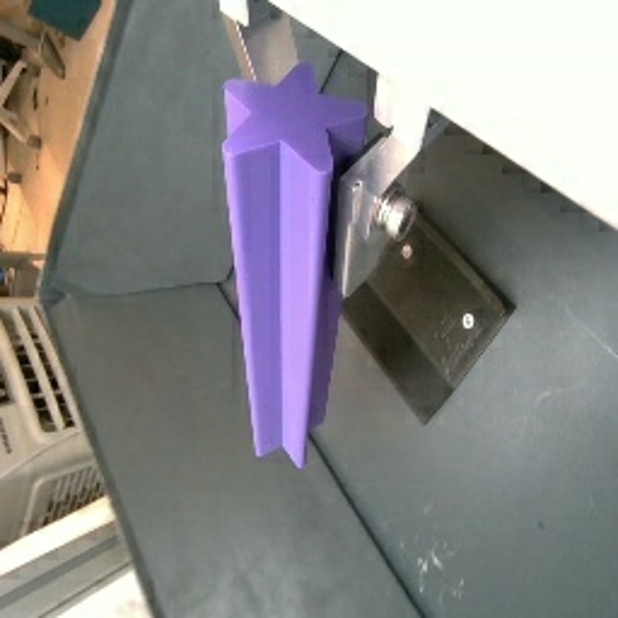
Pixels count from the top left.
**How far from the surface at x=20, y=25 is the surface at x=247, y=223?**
291.7 cm

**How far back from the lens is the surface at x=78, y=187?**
46.3 cm

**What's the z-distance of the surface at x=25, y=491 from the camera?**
80.0 cm

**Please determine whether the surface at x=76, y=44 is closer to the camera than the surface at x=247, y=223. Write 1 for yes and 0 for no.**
0

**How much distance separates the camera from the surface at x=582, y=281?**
29.9 cm

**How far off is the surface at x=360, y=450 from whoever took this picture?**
41.0 cm

